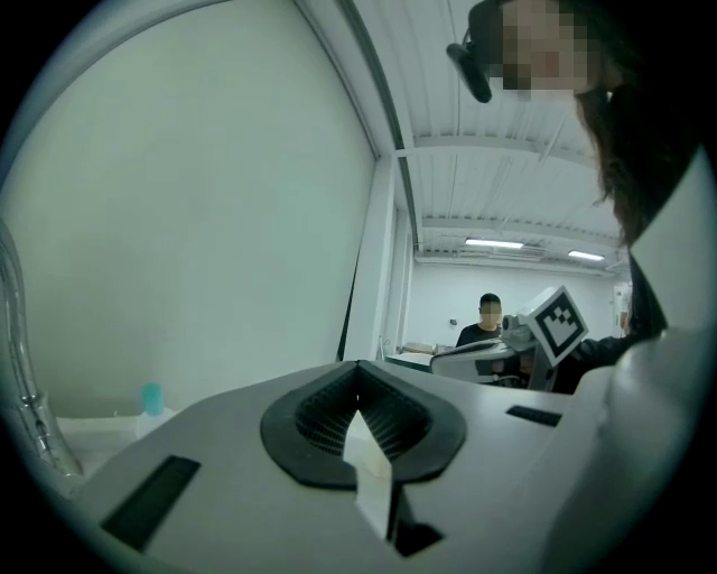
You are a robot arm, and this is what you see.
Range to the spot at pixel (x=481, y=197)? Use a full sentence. As far as I can tell, the spot at pixel (x=481, y=197) is 205 centimetres from the camera.
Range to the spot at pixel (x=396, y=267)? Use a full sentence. As far as I can tell, the spot at pixel (x=396, y=267) is 219 centimetres from the camera.
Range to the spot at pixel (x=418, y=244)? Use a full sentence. As far as I can tell, the spot at pixel (x=418, y=244) is 358 centimetres from the camera.
